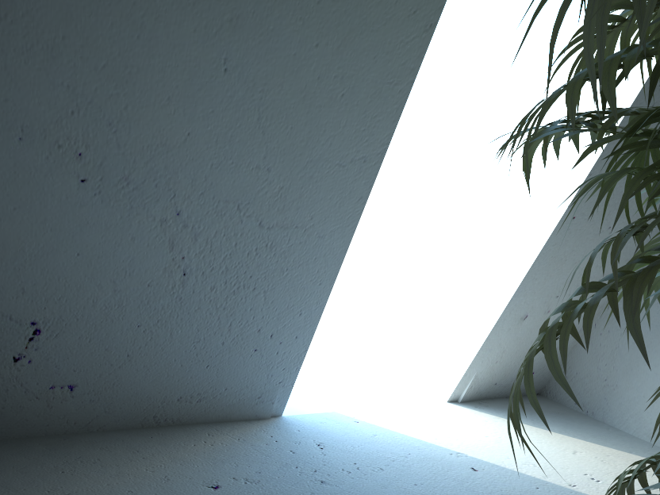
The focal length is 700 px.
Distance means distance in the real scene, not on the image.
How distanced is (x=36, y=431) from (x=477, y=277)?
5.02 ft

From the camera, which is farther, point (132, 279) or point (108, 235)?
point (132, 279)

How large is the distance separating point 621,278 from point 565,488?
4.79 feet

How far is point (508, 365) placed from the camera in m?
2.64

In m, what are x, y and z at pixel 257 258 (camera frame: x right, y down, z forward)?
(-0.19, 0.03, 1.87)

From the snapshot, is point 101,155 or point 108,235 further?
point 108,235

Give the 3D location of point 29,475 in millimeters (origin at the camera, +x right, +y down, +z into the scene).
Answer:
(-789, 599, 1849)

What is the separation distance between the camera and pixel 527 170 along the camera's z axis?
643mm

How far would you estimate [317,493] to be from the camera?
72.5 inches

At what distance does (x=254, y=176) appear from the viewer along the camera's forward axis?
1.68 metres

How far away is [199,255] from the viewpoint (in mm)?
1805

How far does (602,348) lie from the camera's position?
2565 mm

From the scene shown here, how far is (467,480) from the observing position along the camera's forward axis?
198 centimetres

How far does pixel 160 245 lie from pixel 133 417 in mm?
725

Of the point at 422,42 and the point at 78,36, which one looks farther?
the point at 422,42

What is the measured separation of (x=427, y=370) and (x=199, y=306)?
47.4 inches

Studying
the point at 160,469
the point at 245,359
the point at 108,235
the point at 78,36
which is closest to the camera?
the point at 78,36

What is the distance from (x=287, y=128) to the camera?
1.61 metres

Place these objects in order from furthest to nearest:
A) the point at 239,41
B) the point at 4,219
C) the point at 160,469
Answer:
the point at 160,469, the point at 4,219, the point at 239,41

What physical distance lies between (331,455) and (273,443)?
197 millimetres

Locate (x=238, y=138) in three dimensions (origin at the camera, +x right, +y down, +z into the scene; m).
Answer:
(-0.21, -0.25, 1.59)

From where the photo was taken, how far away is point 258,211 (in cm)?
176

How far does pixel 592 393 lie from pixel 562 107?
1.10 m
